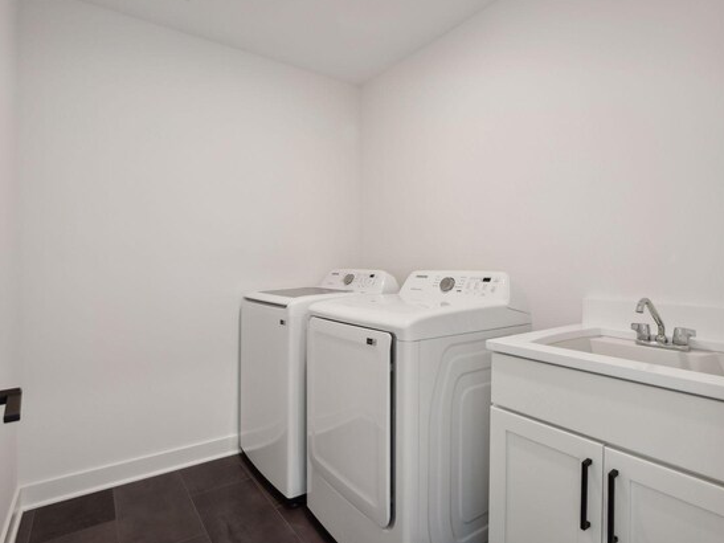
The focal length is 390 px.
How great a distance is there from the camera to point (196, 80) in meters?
2.16

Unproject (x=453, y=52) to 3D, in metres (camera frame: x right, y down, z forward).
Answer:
(0.49, -1.17, 2.10)

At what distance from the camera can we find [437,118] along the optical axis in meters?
2.20

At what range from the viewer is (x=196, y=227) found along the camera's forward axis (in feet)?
7.07

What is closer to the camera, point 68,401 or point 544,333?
point 544,333

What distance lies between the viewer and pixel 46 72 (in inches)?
69.8

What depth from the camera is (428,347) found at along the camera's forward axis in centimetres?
132

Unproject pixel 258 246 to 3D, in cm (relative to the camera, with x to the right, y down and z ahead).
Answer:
(-63, -15, 236)

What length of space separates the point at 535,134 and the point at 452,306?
88 centimetres

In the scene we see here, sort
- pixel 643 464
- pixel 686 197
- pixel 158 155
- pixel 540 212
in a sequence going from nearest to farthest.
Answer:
pixel 643 464 → pixel 686 197 → pixel 540 212 → pixel 158 155

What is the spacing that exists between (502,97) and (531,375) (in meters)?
1.36

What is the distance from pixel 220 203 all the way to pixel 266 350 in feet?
2.94

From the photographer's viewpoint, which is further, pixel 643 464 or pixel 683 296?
pixel 683 296

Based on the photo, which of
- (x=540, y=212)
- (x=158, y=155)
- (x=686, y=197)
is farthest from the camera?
(x=158, y=155)

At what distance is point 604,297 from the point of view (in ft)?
4.97

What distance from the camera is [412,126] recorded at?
2.37 metres

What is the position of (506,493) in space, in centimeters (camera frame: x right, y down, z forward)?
(44, 68, 120)

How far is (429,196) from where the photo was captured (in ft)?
7.42

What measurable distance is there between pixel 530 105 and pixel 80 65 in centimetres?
211

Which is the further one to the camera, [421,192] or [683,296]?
[421,192]

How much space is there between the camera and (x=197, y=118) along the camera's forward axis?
7.09ft

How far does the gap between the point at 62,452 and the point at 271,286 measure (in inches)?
50.7

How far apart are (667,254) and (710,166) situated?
0.99 ft
